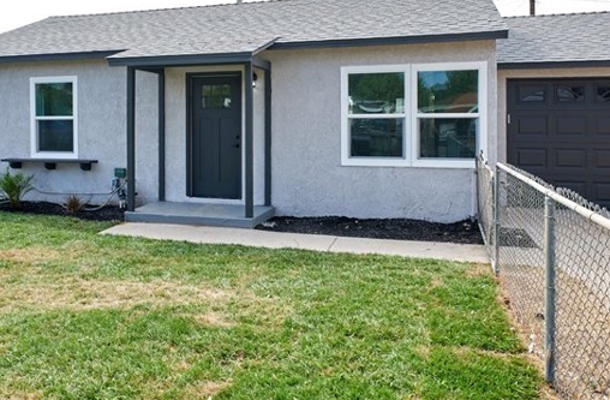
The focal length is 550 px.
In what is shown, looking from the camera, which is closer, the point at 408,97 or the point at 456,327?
the point at 456,327

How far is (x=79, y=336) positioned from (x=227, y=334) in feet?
3.56

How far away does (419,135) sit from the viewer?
27.7 feet

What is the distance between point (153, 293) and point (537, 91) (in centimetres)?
791

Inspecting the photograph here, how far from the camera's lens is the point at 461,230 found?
26.6 feet

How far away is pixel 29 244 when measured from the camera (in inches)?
270

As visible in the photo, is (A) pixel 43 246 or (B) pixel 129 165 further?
(B) pixel 129 165

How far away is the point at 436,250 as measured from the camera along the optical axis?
702cm

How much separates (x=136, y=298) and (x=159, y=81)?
525cm

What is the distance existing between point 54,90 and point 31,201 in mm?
2130

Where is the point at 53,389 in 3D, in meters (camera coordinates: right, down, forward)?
(-1.52, 1.12, 3.36)

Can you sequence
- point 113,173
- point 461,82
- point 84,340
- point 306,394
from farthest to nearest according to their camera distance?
point 113,173, point 461,82, point 84,340, point 306,394

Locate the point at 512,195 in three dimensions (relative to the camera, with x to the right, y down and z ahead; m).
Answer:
(3.30, -0.13, 9.35)

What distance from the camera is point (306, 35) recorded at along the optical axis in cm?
857

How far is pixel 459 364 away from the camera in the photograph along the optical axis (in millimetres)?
3810

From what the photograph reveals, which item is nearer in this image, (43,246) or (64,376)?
(64,376)

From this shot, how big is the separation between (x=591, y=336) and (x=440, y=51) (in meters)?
4.96

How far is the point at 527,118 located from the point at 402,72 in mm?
3105

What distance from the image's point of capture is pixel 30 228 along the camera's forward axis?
7.75 metres

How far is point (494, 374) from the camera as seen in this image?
3.69 m

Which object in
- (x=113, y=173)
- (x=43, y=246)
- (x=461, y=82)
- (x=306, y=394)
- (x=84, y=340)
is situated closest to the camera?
(x=306, y=394)

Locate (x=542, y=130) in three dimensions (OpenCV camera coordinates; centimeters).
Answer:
(415, -129, 1014)

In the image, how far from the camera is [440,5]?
31.2 ft
